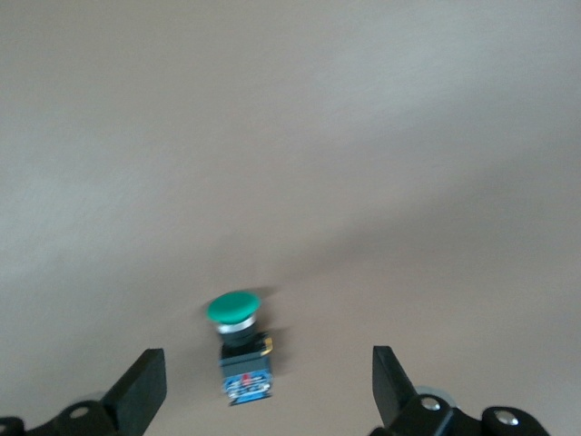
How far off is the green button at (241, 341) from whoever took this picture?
0.257 meters

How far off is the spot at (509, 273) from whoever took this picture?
0.304 meters

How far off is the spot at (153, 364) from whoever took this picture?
0.137 meters

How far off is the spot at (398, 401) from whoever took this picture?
0.114 meters

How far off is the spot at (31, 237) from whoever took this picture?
0.256 meters

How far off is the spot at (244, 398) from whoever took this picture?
0.263 meters

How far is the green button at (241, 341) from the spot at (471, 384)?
0.215 meters

